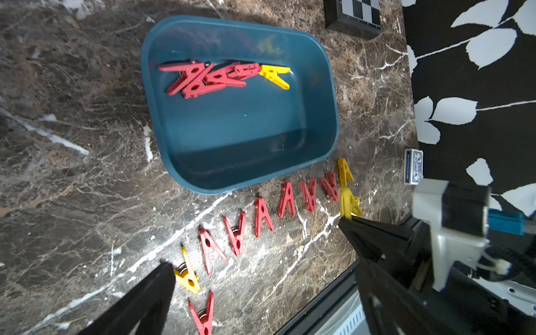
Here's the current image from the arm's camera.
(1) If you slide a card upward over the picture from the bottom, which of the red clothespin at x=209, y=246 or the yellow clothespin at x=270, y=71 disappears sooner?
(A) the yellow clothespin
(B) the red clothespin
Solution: B
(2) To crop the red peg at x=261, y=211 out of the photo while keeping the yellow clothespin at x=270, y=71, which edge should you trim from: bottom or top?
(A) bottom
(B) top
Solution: A
